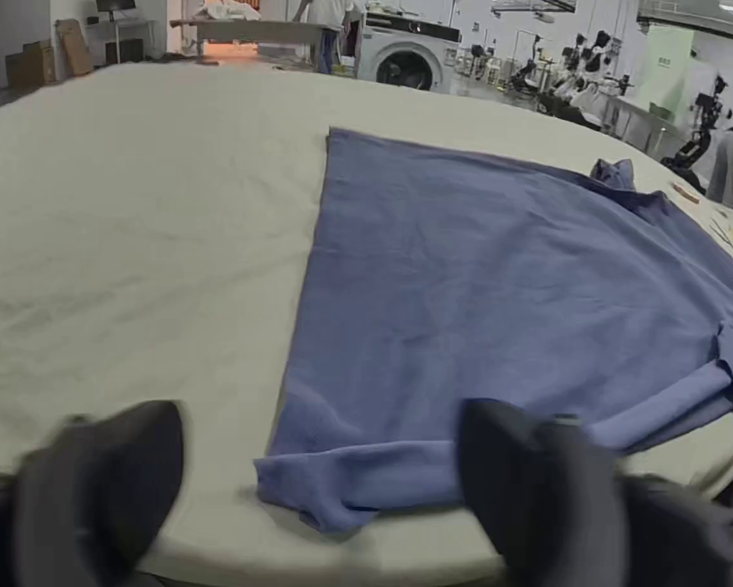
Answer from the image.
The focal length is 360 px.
Out of the spot at pixel (18,75) and the spot at pixel (156,362), the one further from the camera is the spot at pixel (18,75).
The 3D distance between the spot at pixel (156,362) and the spot at pixel (444,500) comes to 6 in.
The estimated depth of the spot at pixel (444,500) from the camera is 6 in.
The distance between the camera and the spot at pixel (161,26) comes out to 172 in.
For the spot at pixel (566,88) versus the spot at pixel (359,287), closer to the camera is the spot at pixel (359,287).
The distance between the lens and the spot at pixel (463,296) is 10 in.
